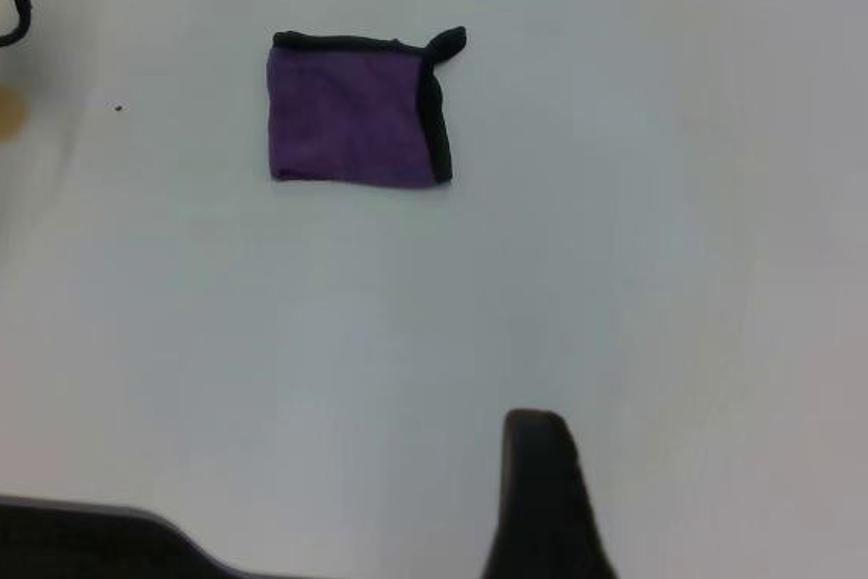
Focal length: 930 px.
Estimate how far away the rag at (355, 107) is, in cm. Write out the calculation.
True size ≈ 10.9 cm
Edge pixels: (270, 107), (442, 107)
Size in the image = 442 − 270 = 172 px
Depth = focal length × true size / size in the image = 930 × 10.9 / 172 = 58.9 cm
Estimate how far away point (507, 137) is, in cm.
59.5
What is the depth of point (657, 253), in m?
0.555
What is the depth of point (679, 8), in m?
0.663
